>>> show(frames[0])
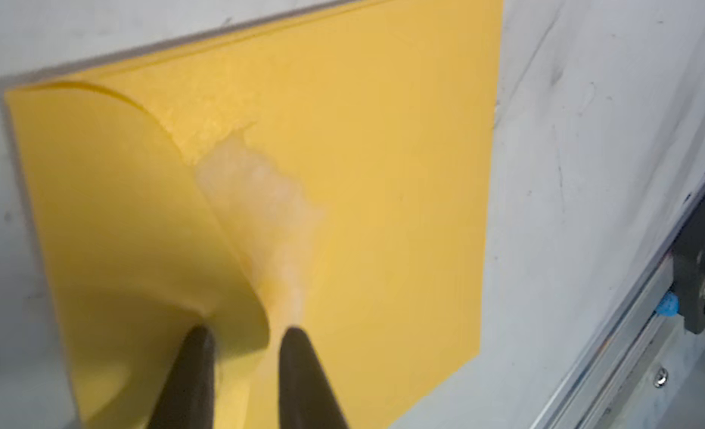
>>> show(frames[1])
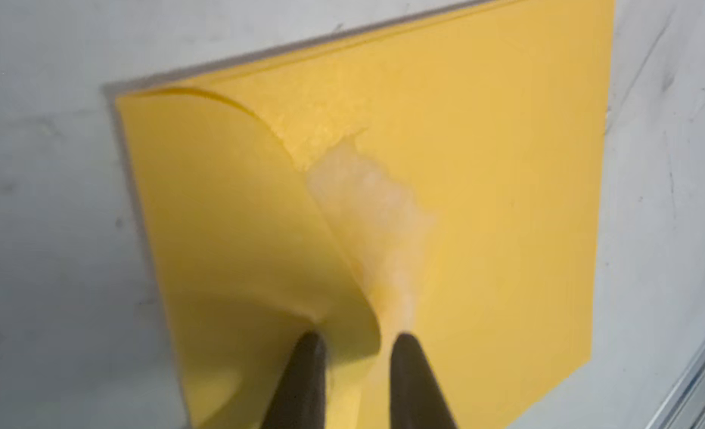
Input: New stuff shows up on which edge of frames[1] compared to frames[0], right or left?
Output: left
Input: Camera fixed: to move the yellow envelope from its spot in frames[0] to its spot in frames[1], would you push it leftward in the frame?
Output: no
